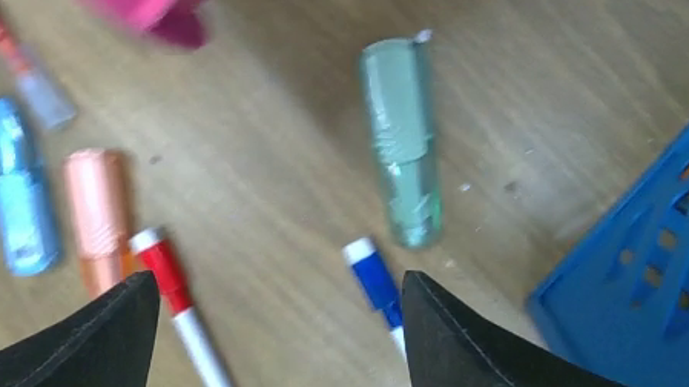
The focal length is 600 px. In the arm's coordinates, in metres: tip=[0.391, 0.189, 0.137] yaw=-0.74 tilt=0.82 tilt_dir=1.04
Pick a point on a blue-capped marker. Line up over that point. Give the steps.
Blue-capped marker: at (364, 260)
Where the gripper would land: (346, 230)
Error right in the picture: about 0.009 m
Error up in the picture: about -0.011 m
Picture right, in the arm's axes = (cos(yaw), sin(yaw)) = (cos(-0.74), sin(-0.74)) = (0.738, -0.674)
Picture up, in the arm's axes = (-sin(yaw), cos(yaw)) = (0.674, 0.738)
Move = error right * picture right + error up * picture up = 0.009 * (0.738, -0.674) + (-0.011) * (0.674, 0.738) = (-0.001, -0.014) m
Target = tip + move = (0.391, 0.189) + (-0.001, -0.014) = (0.390, 0.175) m
Distance to move = sqrt((-0.001)^2 + (-0.014)^2) = 0.014 m
Lined up already (within 0.02 m)? 0.014 < 0.02, so yes
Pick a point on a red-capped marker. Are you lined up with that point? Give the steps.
Red-capped marker: at (149, 244)
Where the gripper would land: (346, 230)
Error right in the picture: about -0.090 m
Error up in the picture: about -0.007 m
Picture right, in the arm's axes = (cos(yaw), sin(yaw)) = (cos(-0.74), sin(-0.74)) = (0.738, -0.674)
Picture up, in the arm's axes = (-sin(yaw), cos(yaw)) = (0.674, 0.738)
Move = error right * picture right + error up * picture up = -0.090 * (0.738, -0.674) + (-0.007) * (0.674, 0.738) = (-0.071, 0.055) m
Target = tip + move = (0.391, 0.189) + (-0.071, 0.055) = (0.320, 0.244) m
Distance to move = sqrt((-0.071)^2 + 0.055^2) = 0.090 m
Lined up (within 0.02 m)? 0.090 >= 0.02, so no
